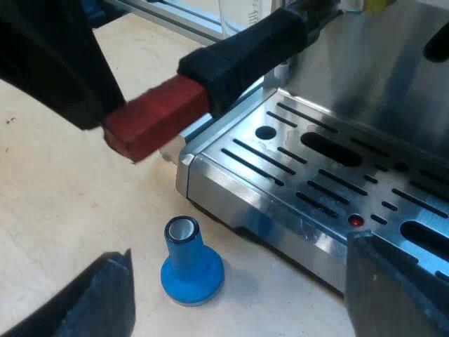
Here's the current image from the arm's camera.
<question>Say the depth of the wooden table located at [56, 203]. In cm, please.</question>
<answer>41.8 centimetres</answer>
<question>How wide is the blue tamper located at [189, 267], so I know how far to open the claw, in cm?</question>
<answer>4.5 centimetres</answer>
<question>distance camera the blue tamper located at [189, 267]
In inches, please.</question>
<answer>12.4 inches</answer>
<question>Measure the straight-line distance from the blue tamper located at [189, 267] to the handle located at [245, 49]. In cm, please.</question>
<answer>16.9 centimetres</answer>
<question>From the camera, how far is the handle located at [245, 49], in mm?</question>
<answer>216 millimetres</answer>
